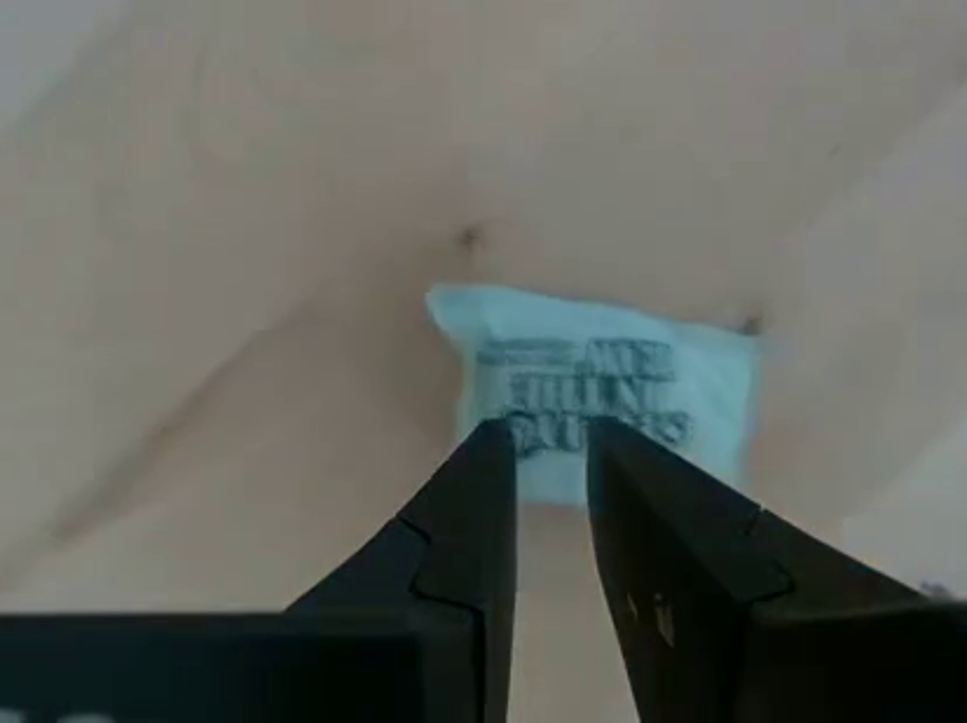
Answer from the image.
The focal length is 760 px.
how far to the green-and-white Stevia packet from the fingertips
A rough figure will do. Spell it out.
two centimetres
